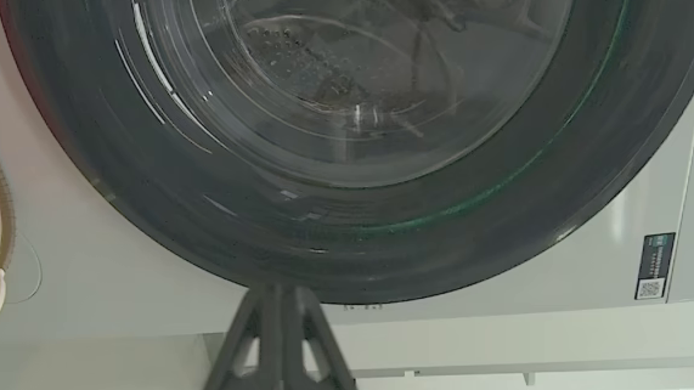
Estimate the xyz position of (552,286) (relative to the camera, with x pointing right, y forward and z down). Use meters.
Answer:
(0.177, 0.519, 0.081)

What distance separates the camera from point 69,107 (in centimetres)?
40.7

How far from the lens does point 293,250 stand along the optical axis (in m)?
0.464

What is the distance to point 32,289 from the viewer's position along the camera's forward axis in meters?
0.528

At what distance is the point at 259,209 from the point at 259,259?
4.0cm

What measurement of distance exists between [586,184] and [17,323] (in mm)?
525

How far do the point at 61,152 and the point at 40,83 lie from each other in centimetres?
8.2

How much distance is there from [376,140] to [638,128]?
186mm

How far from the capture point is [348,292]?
0.470 metres

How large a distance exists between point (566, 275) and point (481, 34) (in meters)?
0.214

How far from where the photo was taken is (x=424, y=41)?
0.470 meters

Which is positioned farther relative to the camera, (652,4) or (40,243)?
(40,243)

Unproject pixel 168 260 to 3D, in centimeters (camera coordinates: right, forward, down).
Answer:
(-15.9, 51.2, 6.0)

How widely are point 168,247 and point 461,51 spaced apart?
273mm

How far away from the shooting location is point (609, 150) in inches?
16.62

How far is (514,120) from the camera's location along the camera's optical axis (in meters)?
0.442

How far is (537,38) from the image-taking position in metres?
0.447

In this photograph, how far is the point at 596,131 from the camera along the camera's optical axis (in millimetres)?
423

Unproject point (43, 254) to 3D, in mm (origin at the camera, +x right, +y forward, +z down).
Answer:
(-276, 511, 55)
